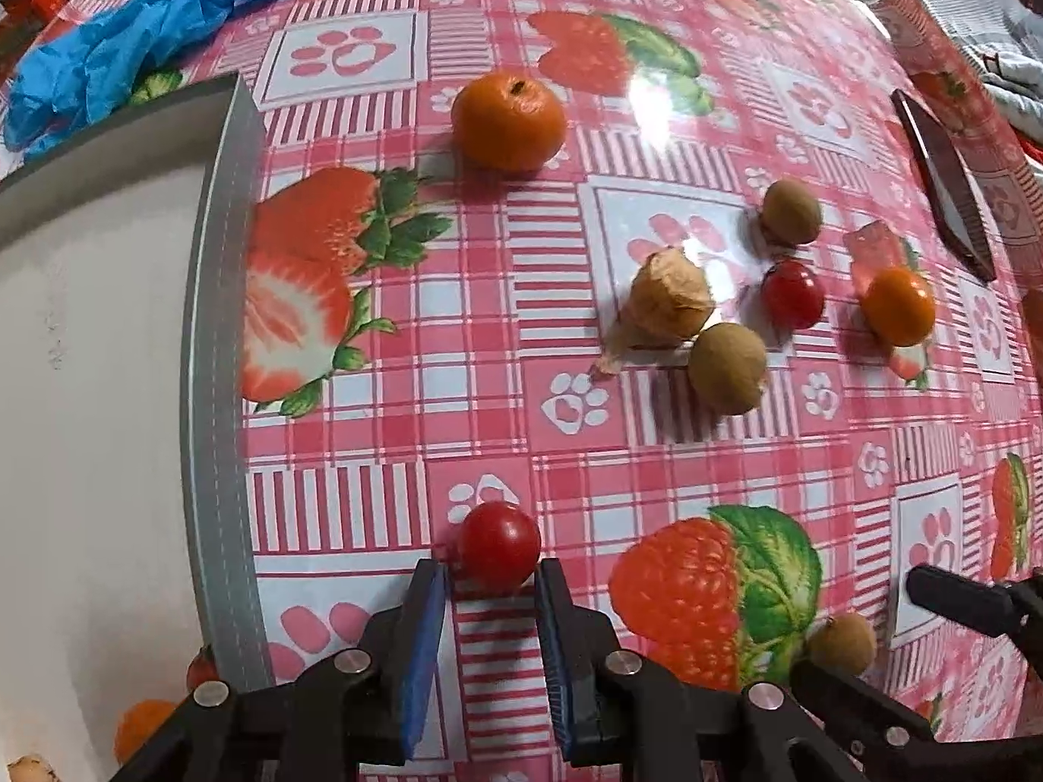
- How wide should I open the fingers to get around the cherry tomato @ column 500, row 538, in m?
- 0.021 m
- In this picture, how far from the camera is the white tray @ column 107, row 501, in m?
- 0.122 m
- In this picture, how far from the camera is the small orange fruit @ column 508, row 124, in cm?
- 11.9 cm
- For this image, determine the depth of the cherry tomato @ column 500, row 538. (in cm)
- 11.7 cm
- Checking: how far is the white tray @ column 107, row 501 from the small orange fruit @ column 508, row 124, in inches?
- 7.1 in
